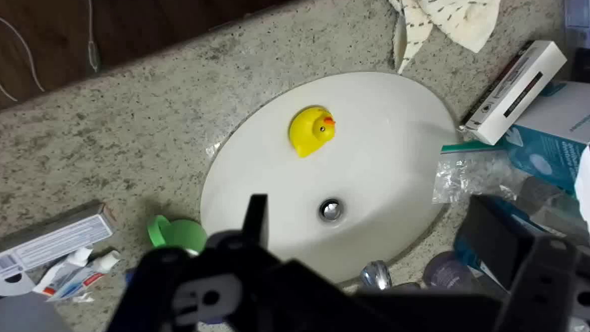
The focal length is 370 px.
1. I'm wondering how far pixel x=82, y=120 is from pixel x=19, y=170. In centimetres, please. No need to be exact. Digits only.
10
2. I'm wondering how far pixel x=282, y=86 is from pixel x=586, y=20. In centimetres, please. No need to be exact. Digits only.
44
3. I'm wondering how far pixel x=372, y=192 is from pixel x=581, y=78. In centimetres, please. No need to be exact. Digits only.
36
4. What's the camera depth reading for pixel x=282, y=86, in centimetres? No need to be exact. Digits only.
48
5. Tell me which of pixel x=82, y=120 and pixel x=581, y=78 is more distant from the lens.
pixel x=581, y=78
6. Please determine whether pixel x=19, y=170 is closer to the camera than pixel x=372, y=192. (Y/N)
Y
